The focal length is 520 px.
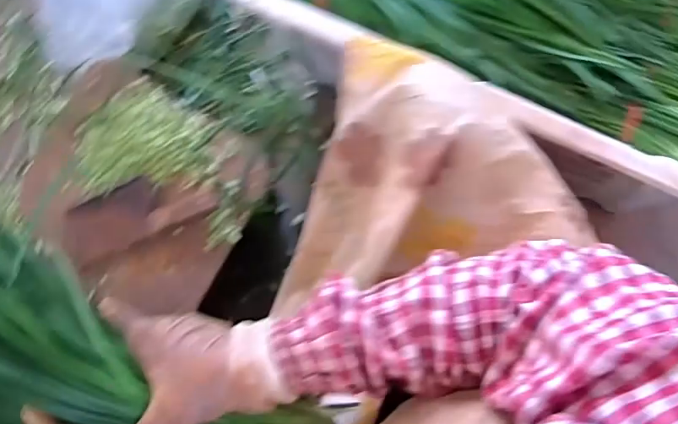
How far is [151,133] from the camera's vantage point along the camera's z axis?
2.508 ft

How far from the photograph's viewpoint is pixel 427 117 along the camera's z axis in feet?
1.41

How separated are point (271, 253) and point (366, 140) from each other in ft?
1.42

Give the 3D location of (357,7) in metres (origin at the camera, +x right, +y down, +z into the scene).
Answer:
(0.015, -0.230, 0.557)

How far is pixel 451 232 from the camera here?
0.43 metres

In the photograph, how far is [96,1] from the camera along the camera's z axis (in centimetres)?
74.7

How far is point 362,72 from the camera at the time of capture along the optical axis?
0.48m

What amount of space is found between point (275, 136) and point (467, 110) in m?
0.52

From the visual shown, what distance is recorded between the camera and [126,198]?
2.512 ft

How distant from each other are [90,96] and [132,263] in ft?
0.94

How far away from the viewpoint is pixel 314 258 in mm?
536

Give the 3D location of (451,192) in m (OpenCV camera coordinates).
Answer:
(0.093, -0.016, 0.424)

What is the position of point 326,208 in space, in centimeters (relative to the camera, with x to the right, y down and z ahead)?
(-1.3, -0.3, 53.3)

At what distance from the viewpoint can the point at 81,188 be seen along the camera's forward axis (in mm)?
775

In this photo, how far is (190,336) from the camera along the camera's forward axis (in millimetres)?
333
